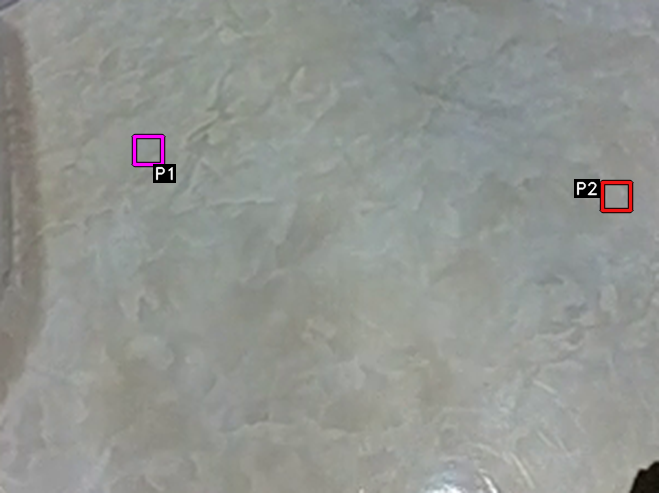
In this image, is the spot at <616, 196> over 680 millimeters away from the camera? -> no
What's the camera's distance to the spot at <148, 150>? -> About 411 millimeters from the camera.
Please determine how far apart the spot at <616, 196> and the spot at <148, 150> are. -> 251 millimeters
